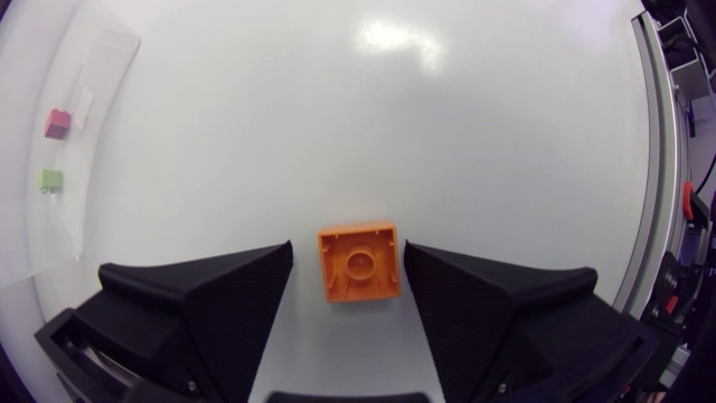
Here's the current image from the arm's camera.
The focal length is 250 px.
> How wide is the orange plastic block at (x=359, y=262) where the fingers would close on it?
1.2 inches, roughly.
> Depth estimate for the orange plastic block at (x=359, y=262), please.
That's 4.0 inches.
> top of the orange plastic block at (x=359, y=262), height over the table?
Its top is 0.9 inches up.
